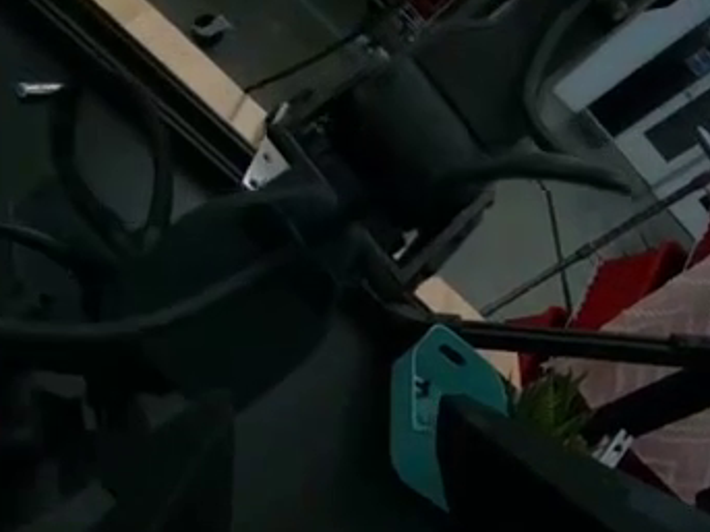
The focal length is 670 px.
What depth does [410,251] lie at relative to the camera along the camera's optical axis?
283 millimetres

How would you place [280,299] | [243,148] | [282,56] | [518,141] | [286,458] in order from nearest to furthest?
[280,299], [518,141], [286,458], [243,148], [282,56]

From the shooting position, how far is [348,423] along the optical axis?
0.56 meters

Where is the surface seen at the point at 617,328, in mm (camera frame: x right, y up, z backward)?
(569, -139, -1543)

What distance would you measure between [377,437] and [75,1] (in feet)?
1.52

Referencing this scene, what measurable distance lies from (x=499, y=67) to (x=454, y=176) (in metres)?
0.05

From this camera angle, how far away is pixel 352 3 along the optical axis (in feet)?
11.35

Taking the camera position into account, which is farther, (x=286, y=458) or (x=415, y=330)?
(x=415, y=330)

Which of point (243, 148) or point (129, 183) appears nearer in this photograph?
point (129, 183)

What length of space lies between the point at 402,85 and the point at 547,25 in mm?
72

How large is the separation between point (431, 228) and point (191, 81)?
0.46 m

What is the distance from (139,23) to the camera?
0.65 meters

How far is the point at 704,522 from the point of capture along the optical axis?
0.222 ft

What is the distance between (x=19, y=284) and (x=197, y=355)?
94mm

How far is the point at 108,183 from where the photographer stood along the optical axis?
50.1cm

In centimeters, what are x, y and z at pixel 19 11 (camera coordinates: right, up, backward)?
(-27.4, 20.9, -52.8)

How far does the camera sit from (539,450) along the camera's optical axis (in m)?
0.09

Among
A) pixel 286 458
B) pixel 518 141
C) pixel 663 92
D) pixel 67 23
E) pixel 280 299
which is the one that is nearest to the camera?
pixel 280 299

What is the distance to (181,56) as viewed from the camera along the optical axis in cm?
67.4

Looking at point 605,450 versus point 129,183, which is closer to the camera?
point 129,183

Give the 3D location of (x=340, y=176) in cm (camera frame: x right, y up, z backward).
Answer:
(-0.7, 3.6, -27.4)

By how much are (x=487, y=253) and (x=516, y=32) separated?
306.1cm

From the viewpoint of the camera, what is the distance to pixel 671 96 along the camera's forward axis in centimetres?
513.3
